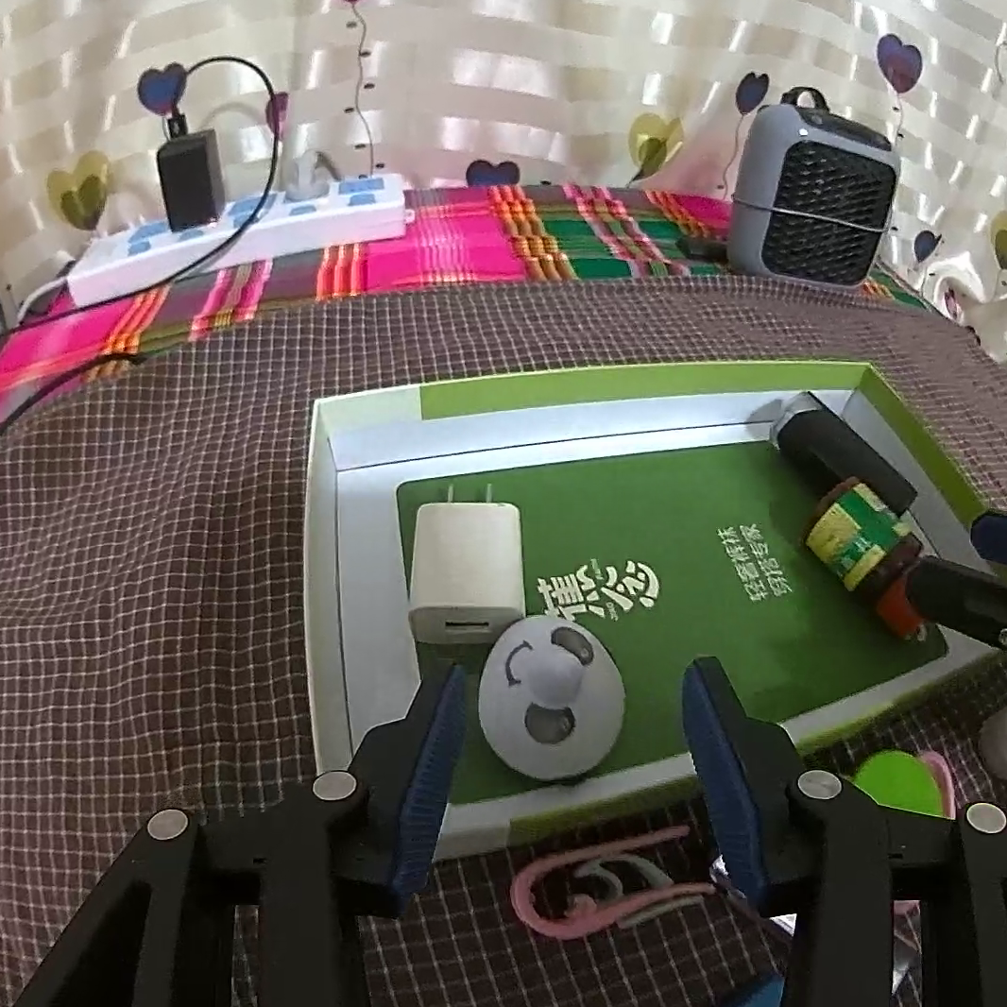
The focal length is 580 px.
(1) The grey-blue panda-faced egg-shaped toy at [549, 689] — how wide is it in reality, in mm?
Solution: 38 mm
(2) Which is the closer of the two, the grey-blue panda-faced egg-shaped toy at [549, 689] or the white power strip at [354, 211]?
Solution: the grey-blue panda-faced egg-shaped toy
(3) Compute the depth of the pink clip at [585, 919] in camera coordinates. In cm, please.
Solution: 11 cm
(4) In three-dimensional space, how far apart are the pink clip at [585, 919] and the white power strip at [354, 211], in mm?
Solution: 389 mm
